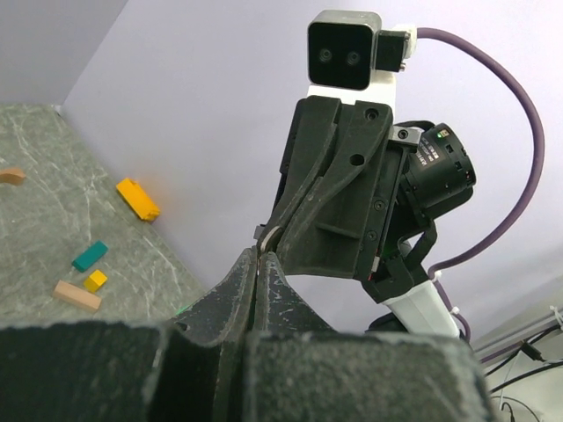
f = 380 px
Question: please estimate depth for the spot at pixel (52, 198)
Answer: Roughly 72.5 centimetres.

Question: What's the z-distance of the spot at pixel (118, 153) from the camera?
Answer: Around 90.7 centimetres.

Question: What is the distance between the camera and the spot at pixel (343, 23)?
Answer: Somewhere near 22.7 centimetres.

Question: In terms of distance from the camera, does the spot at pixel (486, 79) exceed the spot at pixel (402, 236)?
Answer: Yes.

